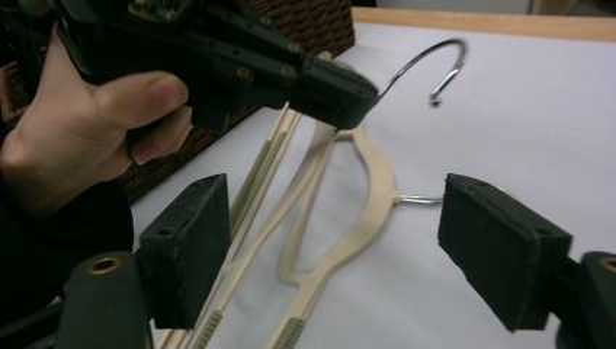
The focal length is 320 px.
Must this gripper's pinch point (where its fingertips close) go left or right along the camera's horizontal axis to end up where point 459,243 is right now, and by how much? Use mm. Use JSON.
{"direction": "right", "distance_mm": 36}

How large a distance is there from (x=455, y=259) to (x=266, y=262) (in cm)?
16.3

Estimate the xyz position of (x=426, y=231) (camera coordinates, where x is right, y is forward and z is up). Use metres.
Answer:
(0.081, 0.215, -0.039)

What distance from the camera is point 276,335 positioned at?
19.3 cm

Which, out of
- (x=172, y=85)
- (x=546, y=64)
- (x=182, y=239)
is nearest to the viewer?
(x=182, y=239)

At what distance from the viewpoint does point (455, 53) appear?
360mm

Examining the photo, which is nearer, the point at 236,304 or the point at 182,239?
the point at 182,239

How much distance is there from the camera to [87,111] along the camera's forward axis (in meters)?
0.14

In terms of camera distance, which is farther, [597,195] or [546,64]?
[546,64]

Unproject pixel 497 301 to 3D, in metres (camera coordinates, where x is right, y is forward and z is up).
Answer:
(0.047, 0.077, -0.032)

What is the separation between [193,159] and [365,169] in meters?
0.20

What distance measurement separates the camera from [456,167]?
0.25m

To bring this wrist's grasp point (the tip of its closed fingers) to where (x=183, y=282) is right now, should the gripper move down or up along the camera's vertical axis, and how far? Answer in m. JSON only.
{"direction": "down", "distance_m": 0.017}

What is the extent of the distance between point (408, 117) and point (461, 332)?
0.641 feet

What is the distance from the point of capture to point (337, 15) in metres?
0.40

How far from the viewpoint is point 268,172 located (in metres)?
0.30

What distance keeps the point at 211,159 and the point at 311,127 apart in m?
0.12

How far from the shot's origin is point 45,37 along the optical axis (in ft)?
0.53

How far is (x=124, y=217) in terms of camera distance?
0.23m

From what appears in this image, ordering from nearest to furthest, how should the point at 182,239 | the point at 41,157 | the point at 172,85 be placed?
the point at 182,239 < the point at 172,85 < the point at 41,157

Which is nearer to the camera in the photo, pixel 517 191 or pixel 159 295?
pixel 159 295

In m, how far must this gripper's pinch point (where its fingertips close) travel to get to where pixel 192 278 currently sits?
0.06

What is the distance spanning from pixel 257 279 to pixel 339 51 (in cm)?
32.5

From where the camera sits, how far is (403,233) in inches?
8.64

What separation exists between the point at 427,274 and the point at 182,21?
0.622ft

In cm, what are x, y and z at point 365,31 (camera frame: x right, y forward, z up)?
(8.6, 46.8, 21.2)

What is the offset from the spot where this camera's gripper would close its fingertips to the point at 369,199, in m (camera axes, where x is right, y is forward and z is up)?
(0.039, 0.129, -0.013)
